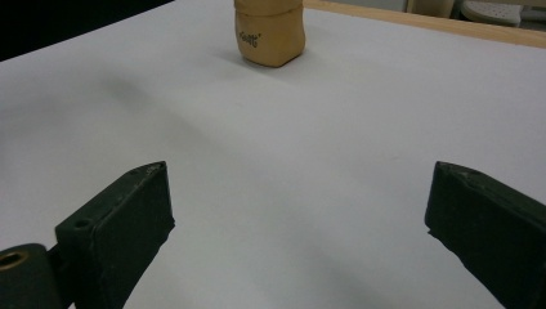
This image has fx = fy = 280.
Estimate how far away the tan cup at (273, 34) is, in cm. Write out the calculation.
Real size ≈ 7.8 cm
Opposite edges: (236, 34), (304, 34)
Size in the image = 304 - 236 = 68 px
Distance = focal length · real size / size in the image = 280 · 7.8 / 68 = 32.1 cm
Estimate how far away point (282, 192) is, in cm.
19.2
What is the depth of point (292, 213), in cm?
17.9
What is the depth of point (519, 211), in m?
0.06
